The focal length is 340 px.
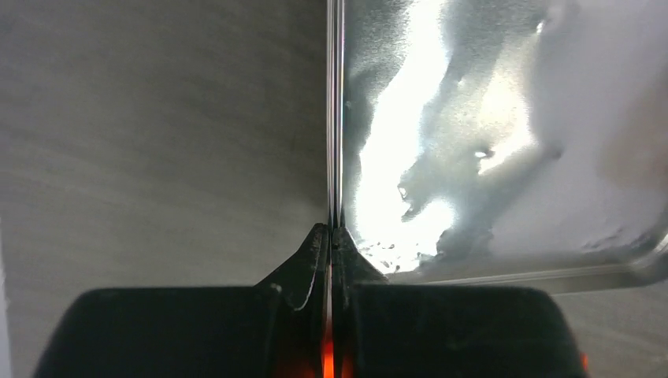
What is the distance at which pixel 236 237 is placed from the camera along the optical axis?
167 mm

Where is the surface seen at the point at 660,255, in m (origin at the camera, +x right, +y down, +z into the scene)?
(0.181, 0.036, 0.187)

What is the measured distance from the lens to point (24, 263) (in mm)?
175

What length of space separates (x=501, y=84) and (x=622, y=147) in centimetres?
7.1

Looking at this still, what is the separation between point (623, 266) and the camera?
7.56 inches

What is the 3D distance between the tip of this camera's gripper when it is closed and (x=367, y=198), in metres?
0.025

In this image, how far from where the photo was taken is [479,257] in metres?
0.184

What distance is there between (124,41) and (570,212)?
209 mm

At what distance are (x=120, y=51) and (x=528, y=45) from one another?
0.484 ft

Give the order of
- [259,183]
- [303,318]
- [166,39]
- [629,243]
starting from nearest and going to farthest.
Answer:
1. [303,318]
2. [166,39]
3. [259,183]
4. [629,243]

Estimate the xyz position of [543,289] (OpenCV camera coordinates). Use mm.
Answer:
(121, 57, 195)

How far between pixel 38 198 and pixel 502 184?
0.213 m

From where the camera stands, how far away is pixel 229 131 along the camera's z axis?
0.136 m

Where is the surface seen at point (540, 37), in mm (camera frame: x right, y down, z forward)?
(76, -57, 124)

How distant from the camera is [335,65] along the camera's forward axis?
0.125 m

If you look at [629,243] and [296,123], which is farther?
[629,243]

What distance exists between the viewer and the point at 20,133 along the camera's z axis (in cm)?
13.4

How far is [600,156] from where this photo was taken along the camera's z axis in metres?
0.154

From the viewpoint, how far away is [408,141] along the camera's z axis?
14.5cm

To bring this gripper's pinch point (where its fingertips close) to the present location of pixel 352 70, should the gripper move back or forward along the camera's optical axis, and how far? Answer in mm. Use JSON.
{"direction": "back", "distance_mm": 22}

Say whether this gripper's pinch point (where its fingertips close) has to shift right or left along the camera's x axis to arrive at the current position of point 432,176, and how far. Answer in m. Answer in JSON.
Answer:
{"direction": "right", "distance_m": 0.047}

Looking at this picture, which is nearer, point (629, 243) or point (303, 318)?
point (303, 318)

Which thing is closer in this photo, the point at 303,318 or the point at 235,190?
the point at 303,318

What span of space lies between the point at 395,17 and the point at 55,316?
243mm

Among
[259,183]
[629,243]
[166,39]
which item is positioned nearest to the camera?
[166,39]

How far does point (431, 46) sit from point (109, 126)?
0.418ft

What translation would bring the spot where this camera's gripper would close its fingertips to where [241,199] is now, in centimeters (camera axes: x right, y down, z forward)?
(-3.9, -1.4, 0.5)
